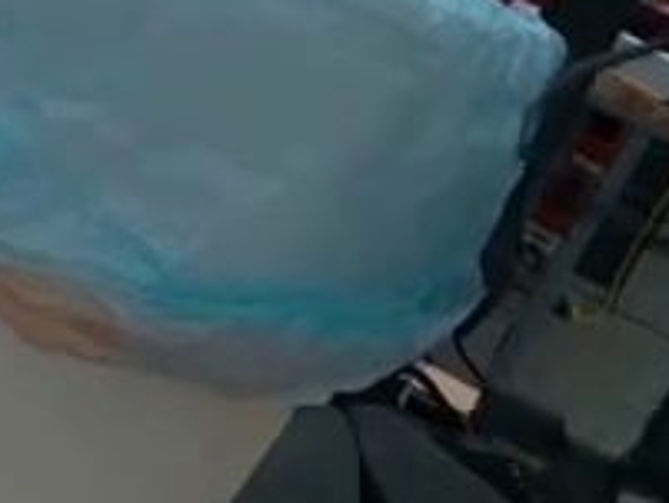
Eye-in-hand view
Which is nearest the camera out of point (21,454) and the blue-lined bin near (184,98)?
The blue-lined bin near (184,98).

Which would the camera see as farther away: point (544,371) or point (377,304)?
Point (544,371).

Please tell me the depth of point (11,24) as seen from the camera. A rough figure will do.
273 mm.

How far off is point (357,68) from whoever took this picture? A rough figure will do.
273 mm.

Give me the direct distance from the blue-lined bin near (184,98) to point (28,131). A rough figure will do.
42 mm.

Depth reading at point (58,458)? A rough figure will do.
320 mm.

